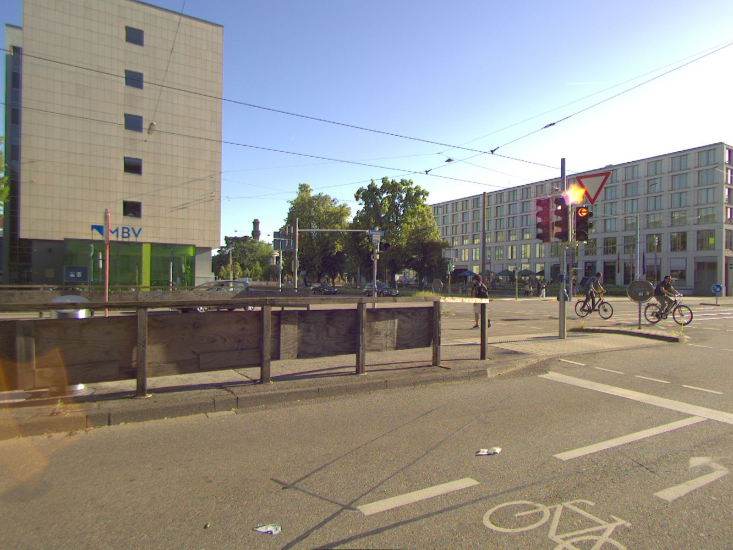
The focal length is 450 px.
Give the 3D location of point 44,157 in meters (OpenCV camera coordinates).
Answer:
(-23.44, -8.23, 32.43)

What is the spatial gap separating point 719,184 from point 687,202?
468 centimetres

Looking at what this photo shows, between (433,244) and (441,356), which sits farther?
(433,244)

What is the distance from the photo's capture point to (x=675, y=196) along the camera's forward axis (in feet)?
250

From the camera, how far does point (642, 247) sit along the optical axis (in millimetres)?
80256

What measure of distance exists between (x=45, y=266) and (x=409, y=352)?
34627 millimetres

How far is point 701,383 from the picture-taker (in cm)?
678

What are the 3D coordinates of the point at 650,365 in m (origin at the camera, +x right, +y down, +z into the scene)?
(4.97, 1.53, 7.98)

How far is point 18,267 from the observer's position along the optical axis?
4280 centimetres

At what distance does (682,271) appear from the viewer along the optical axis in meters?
74.7

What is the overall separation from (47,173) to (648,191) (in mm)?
86311

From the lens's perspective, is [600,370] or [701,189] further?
[701,189]

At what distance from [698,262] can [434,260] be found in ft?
162

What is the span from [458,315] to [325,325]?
12.8 m

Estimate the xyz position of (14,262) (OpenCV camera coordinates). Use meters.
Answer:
(-33.73, -1.15, 42.60)

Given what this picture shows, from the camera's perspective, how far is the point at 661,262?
7741cm

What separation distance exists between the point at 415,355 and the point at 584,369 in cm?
278

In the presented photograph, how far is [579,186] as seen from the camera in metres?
11.2

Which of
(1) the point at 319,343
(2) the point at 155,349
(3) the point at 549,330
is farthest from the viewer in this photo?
(3) the point at 549,330

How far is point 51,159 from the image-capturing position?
32.7m

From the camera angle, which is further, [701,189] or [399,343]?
[701,189]

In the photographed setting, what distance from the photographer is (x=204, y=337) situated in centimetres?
539

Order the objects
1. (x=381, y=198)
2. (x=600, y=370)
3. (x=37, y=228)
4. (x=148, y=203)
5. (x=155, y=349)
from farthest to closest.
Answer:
(x=381, y=198)
(x=148, y=203)
(x=37, y=228)
(x=600, y=370)
(x=155, y=349)
